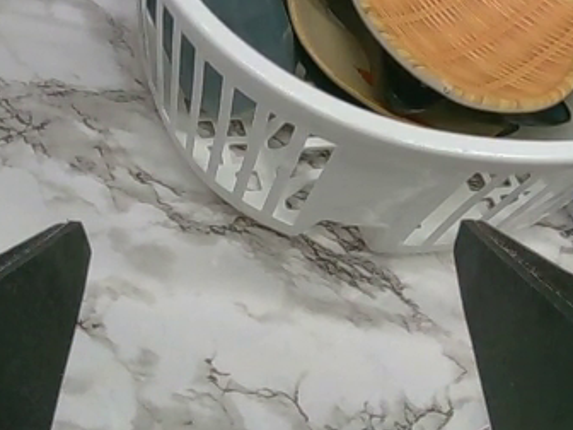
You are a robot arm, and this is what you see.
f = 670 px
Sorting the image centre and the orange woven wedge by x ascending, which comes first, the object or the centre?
the centre
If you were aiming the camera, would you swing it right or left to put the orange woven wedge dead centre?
right
